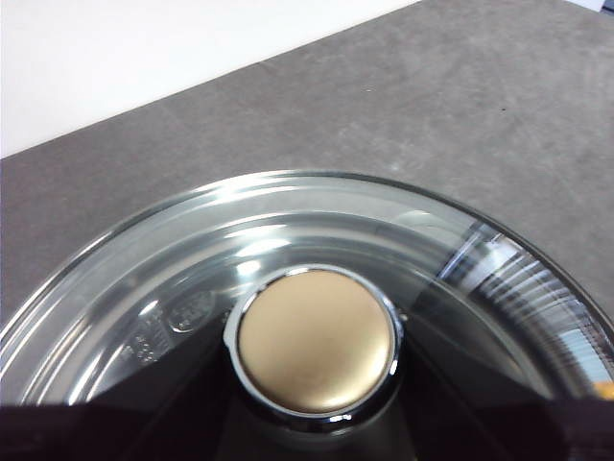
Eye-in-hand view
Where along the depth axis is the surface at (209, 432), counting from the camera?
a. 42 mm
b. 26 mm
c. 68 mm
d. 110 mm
d.
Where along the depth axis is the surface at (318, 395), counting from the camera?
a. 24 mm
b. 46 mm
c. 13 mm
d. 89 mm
d.
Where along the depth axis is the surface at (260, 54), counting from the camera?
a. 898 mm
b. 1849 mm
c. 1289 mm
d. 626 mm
d.
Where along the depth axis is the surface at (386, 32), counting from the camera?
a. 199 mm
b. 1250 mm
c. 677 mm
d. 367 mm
c.
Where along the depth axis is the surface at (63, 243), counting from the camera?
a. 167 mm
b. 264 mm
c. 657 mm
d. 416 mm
d.
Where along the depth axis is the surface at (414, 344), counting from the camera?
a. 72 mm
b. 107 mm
b.
